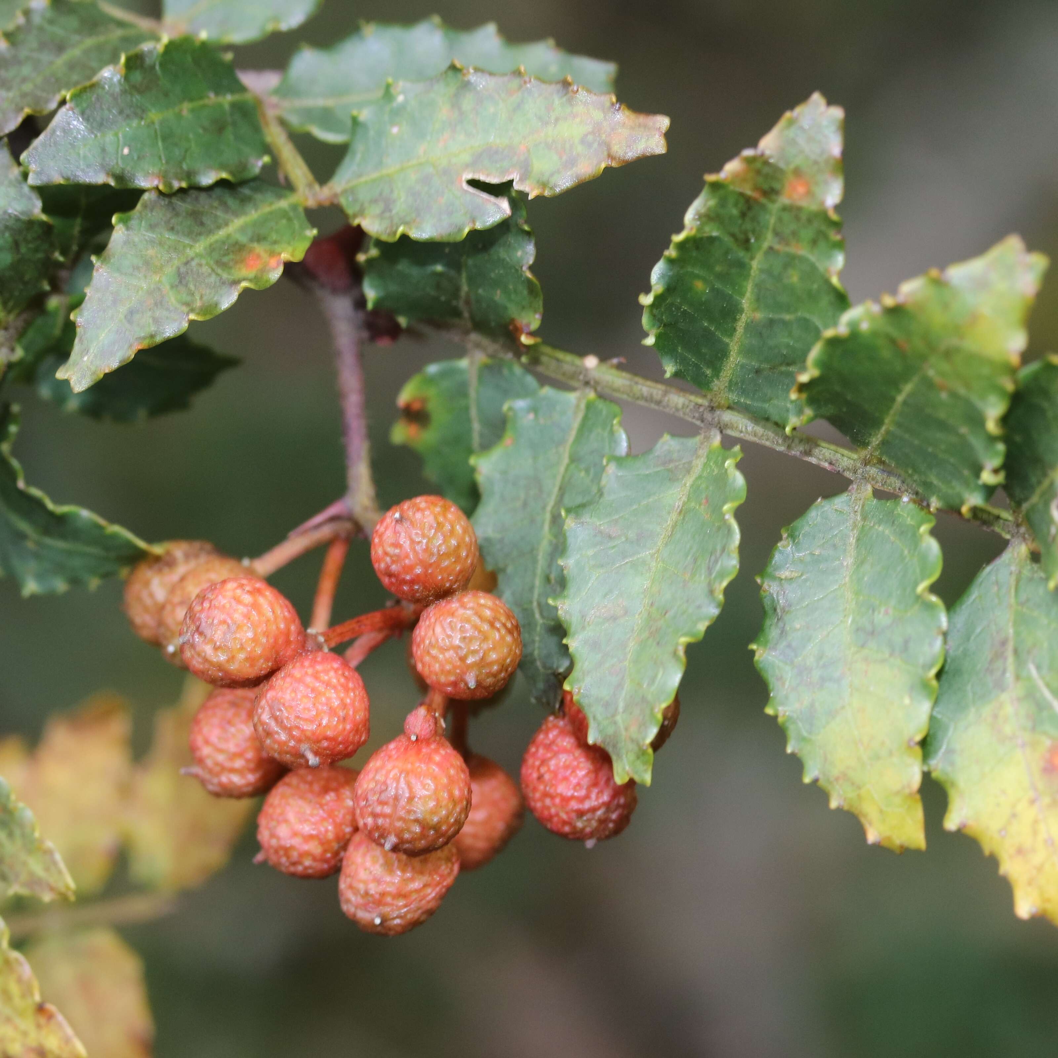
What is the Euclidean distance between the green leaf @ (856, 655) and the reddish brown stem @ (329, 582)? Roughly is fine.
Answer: 2 cm
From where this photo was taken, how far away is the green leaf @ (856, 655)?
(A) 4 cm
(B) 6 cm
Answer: B
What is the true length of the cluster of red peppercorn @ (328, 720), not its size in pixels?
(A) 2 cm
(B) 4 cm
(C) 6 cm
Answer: A
